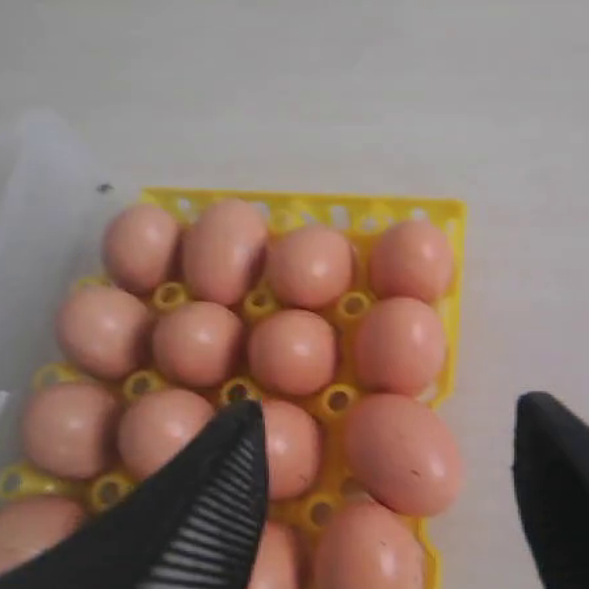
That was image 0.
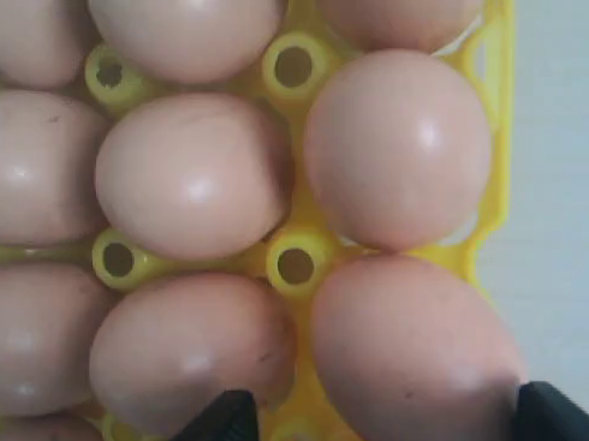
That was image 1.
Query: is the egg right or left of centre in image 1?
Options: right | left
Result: right
